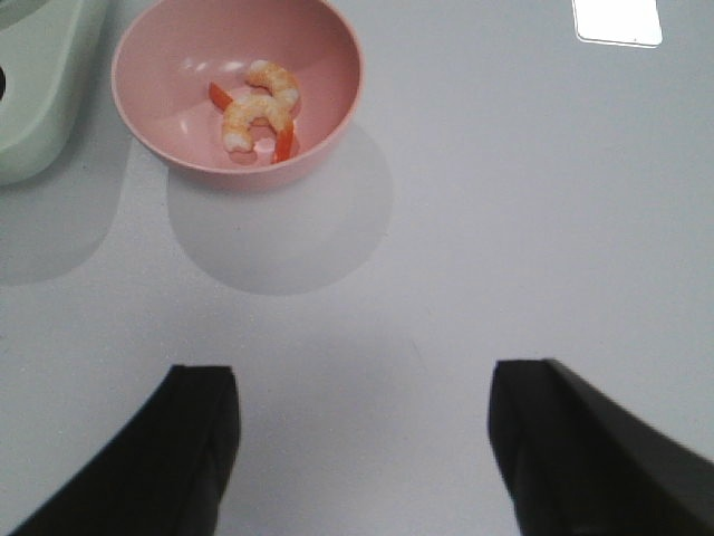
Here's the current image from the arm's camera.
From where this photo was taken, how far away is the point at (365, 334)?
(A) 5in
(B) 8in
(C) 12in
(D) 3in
C
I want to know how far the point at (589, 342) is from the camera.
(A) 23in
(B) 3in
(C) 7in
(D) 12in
D
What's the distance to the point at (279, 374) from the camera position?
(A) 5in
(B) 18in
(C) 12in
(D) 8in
C
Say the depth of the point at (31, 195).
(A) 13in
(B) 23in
A
